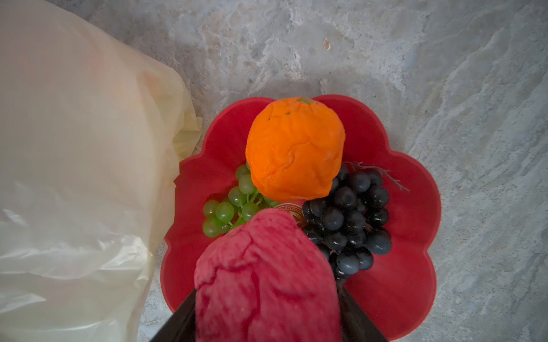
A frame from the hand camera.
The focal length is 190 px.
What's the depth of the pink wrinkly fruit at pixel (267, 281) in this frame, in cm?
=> Estimated at 6.8 cm.
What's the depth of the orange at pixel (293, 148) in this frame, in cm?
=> Estimated at 11.7 cm.
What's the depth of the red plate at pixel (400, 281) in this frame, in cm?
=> Estimated at 18.2 cm.
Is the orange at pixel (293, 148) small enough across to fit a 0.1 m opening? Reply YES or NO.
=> YES
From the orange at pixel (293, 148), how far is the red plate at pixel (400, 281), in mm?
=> About 167 mm apart.
